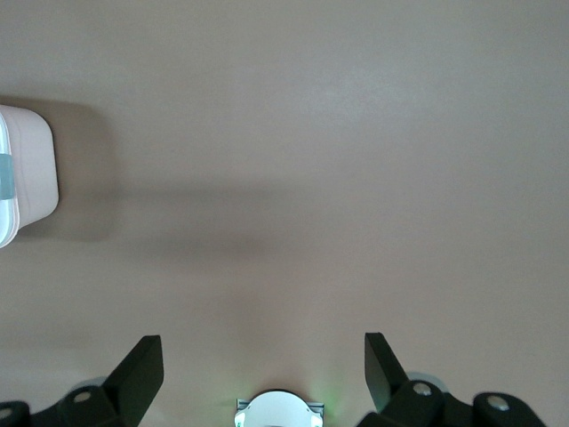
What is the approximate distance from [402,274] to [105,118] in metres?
0.62

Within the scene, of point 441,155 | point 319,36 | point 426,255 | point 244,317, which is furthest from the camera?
point 244,317

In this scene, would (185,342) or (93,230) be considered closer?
(93,230)

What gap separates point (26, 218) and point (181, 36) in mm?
392

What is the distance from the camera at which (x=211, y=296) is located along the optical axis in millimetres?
685

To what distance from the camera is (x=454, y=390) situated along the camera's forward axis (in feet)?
2.34

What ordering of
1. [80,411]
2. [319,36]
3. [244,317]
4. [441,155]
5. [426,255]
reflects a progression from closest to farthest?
[80,411] → [319,36] → [441,155] → [426,255] → [244,317]

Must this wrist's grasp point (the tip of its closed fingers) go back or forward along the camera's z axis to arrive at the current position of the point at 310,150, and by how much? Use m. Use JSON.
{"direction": "forward", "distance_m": 0.445}

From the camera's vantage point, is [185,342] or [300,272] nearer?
[300,272]

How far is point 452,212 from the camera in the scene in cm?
62.5

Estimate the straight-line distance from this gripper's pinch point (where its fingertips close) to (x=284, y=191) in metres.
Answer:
0.48

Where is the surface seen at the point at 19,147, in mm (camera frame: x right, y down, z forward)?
(-407, -103, 518)

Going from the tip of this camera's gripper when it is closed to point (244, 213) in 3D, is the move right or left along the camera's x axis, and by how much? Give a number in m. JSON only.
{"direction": "left", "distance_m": 0.068}

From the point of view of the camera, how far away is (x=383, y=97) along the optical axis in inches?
22.93

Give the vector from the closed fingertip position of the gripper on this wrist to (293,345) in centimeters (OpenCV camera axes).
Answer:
(2.6, 20.8, 54.0)

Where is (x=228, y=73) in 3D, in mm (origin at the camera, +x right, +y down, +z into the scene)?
(-98, -241, 583)

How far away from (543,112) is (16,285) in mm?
1046

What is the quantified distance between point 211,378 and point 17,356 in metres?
0.42

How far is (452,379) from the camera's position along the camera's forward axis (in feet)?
2.32

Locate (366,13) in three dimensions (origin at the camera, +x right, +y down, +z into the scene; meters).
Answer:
(0.130, -0.326, 0.553)

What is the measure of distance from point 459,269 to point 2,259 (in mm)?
901

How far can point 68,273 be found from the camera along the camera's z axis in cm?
68.7

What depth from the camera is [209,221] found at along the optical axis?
648 millimetres

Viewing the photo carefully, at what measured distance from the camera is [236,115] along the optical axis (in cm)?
59.9

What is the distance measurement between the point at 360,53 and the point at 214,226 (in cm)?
39.6

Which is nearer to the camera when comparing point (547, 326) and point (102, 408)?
point (102, 408)

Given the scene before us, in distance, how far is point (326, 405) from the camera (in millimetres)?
735
